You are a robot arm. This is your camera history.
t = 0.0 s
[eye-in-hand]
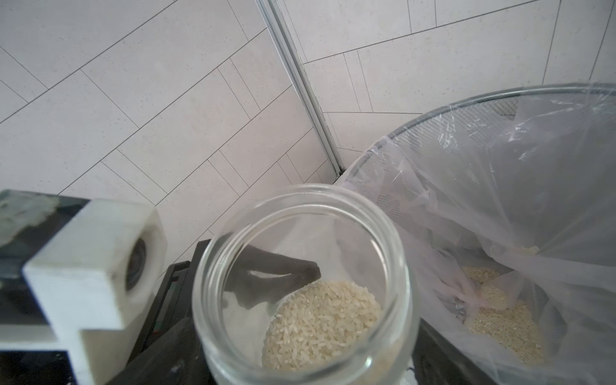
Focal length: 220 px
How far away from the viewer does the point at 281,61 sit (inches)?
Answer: About 22.7 in
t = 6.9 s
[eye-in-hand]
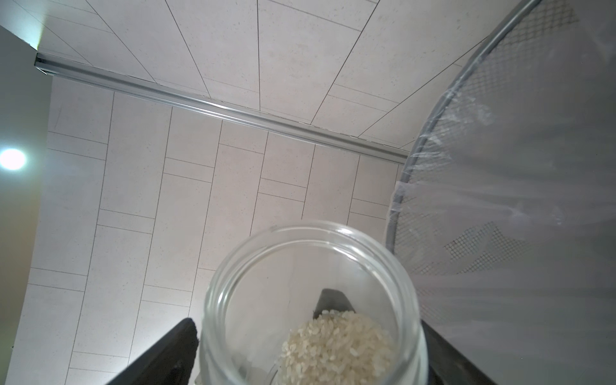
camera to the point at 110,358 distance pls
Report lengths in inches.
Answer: About 21.8 in
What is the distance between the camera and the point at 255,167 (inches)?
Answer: About 23.1 in
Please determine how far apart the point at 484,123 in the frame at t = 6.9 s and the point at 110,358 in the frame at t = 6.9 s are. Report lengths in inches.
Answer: About 33.5 in
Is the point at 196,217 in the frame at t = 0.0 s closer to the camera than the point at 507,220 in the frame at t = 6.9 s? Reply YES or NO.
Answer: NO
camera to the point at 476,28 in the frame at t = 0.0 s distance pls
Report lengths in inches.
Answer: About 11.1 in
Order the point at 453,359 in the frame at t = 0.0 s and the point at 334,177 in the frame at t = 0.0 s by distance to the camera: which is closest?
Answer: The point at 453,359 in the frame at t = 0.0 s
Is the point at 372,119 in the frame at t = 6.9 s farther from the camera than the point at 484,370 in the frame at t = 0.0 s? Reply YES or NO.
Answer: YES
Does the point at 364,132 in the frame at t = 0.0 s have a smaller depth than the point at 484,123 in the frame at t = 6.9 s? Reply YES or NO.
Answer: NO
